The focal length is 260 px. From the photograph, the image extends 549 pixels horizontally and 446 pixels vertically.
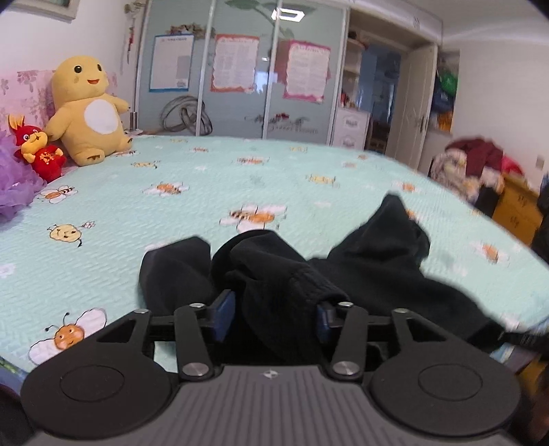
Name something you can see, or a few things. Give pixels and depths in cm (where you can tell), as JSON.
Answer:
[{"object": "black garment", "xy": [377, 254]}, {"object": "mint bee-print bedspread", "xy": [172, 213], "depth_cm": 56.8}, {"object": "yellow plush", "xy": [89, 110], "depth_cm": 83.9}, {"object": "red plush", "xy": [38, 148]}]

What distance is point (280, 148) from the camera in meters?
1.405

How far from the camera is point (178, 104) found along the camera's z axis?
2.131 meters

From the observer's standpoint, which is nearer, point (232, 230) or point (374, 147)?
point (232, 230)

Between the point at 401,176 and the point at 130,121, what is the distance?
83.72 inches

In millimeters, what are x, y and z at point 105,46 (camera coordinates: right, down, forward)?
(-1256, -1414, 1217)

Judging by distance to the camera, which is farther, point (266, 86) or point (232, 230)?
point (266, 86)

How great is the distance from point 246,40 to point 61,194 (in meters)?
2.187

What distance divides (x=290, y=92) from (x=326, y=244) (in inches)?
85.25

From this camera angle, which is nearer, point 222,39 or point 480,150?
point 480,150

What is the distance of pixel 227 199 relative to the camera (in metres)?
0.679

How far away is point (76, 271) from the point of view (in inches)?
13.40

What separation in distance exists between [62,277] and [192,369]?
0.424 meters

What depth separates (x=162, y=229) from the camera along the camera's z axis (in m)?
0.499

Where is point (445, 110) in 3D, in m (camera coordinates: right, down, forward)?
(1.956, -1.361, 2.092)

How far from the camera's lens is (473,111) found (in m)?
1.690

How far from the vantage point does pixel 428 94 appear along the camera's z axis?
82.96 inches

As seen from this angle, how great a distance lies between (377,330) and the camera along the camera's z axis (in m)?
0.085
